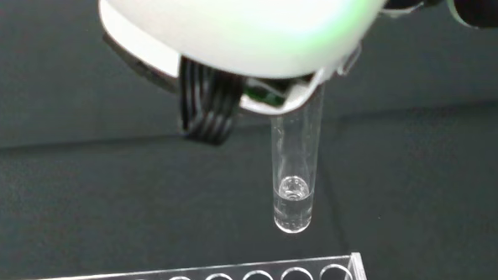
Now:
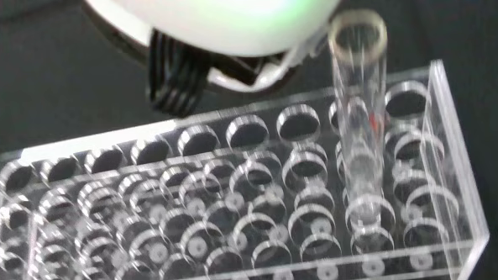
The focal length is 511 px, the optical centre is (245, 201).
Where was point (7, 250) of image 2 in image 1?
out of view
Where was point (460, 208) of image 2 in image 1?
out of view
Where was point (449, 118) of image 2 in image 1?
out of view
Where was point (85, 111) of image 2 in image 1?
[64, 245]
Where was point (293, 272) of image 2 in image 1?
out of view
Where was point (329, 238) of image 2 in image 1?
out of view
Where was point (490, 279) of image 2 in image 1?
out of view
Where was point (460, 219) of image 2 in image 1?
out of view
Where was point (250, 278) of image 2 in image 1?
out of view
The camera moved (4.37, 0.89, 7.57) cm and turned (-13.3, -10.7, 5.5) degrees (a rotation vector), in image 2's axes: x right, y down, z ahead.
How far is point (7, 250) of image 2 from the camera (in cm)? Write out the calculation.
Match in image 1: out of view, so can't triangulate
Estimated depth ~ 32.3 cm
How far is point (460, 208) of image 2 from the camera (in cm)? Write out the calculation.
Match in image 1: out of view, so can't triangulate
Estimated depth ~ 21.1 cm
